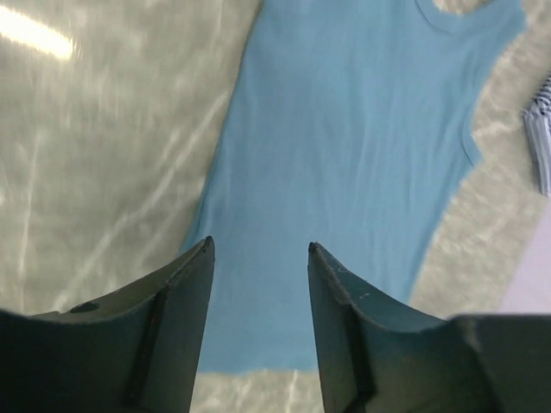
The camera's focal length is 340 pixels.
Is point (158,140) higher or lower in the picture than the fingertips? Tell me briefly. In the picture, point (158,140) appears higher than the fingertips.
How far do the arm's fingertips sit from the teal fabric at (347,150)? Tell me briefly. Distance is 221 millimetres.
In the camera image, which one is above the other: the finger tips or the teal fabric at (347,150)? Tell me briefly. In the camera image, the teal fabric at (347,150) is above the finger tips.
